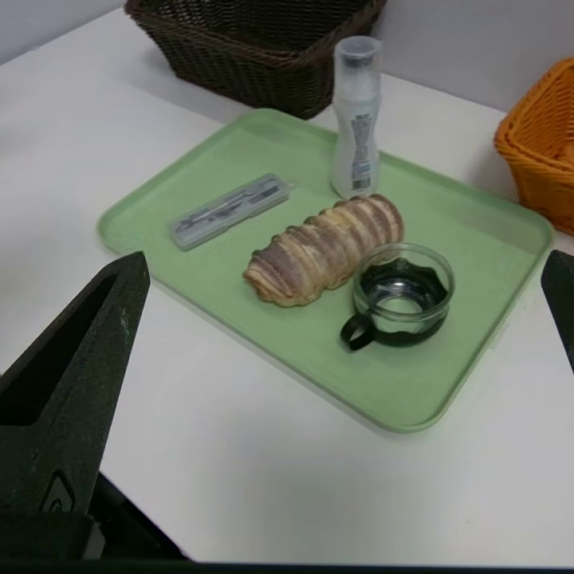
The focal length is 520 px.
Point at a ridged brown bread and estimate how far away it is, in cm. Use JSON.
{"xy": [307, 261], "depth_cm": 42.2}
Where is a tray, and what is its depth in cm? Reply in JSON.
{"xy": [395, 383], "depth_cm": 39.3}
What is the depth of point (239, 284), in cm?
46.6
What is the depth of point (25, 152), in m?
0.62
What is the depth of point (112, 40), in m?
0.80
